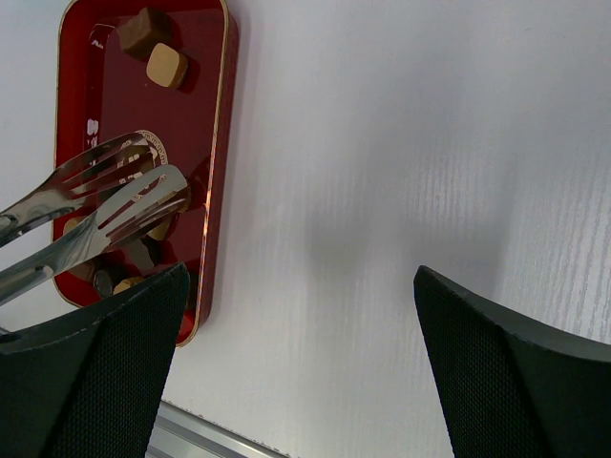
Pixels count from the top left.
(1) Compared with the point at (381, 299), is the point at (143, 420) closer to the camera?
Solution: Yes
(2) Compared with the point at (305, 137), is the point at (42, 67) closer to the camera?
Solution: No
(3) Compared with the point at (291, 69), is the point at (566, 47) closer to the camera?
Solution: Yes
